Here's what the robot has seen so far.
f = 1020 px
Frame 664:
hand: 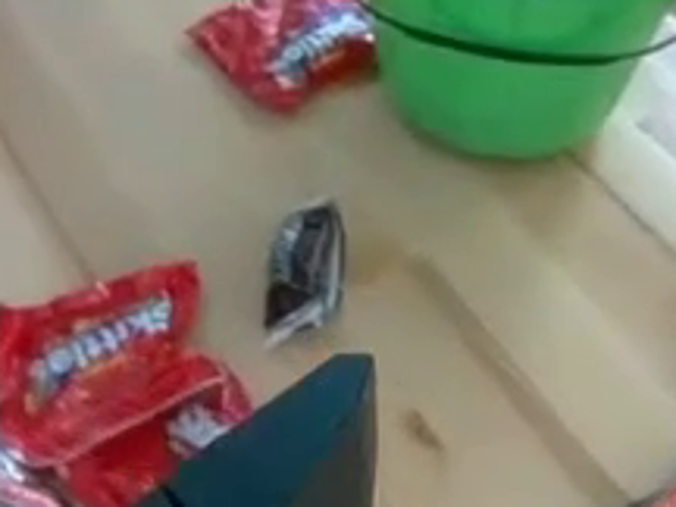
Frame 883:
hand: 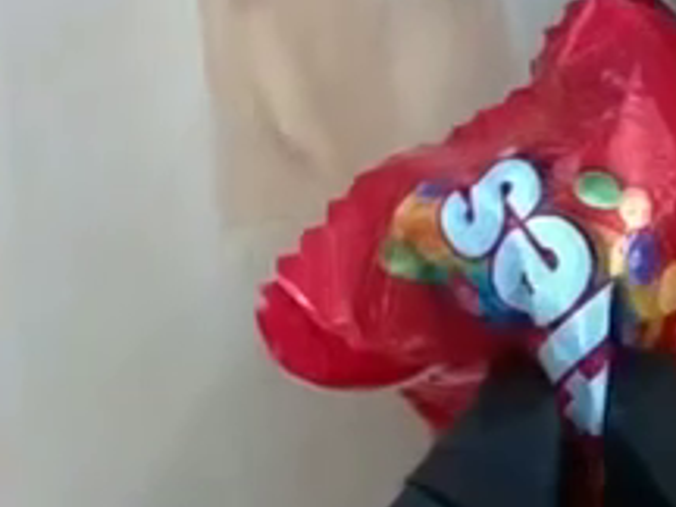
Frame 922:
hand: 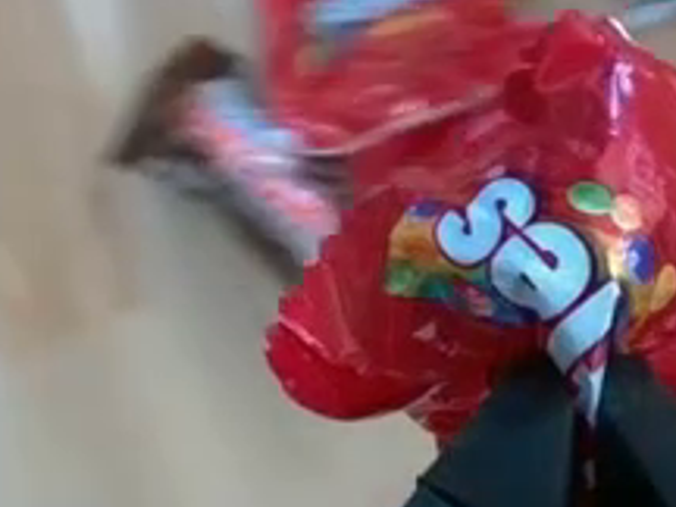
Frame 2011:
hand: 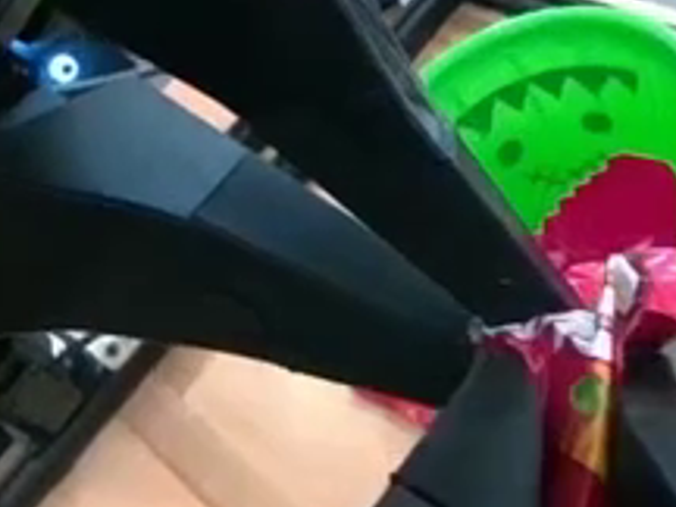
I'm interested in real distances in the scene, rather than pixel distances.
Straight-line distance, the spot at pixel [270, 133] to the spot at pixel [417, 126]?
0.6 inches
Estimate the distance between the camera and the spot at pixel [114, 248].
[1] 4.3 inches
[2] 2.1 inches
1
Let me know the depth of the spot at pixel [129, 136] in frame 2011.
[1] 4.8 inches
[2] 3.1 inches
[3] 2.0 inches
1
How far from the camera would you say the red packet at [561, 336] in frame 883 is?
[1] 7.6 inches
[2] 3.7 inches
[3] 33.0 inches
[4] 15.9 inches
2
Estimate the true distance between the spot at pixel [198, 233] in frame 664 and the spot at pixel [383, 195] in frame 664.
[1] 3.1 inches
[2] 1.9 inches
1
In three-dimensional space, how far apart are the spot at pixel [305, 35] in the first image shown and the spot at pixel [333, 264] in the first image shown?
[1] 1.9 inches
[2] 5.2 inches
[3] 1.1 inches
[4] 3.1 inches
2
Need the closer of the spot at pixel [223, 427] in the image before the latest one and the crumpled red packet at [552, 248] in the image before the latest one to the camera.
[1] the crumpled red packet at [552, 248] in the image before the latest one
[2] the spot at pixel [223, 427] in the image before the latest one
1
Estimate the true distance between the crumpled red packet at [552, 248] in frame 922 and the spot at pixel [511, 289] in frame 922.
0.2 inches
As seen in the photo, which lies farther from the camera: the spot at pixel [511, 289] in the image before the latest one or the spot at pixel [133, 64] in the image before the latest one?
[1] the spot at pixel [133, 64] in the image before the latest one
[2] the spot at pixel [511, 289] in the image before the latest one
1
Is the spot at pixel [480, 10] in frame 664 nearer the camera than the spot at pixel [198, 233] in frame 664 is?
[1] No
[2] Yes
2
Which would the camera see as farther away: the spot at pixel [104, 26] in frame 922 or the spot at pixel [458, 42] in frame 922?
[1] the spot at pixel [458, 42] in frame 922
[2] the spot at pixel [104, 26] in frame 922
2
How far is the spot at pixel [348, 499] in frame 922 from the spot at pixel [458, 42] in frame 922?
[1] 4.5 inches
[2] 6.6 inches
1
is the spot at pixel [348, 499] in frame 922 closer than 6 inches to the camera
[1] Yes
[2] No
2
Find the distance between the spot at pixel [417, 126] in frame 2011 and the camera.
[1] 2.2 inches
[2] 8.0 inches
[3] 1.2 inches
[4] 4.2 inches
4
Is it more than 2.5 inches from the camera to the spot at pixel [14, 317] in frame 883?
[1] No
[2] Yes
2
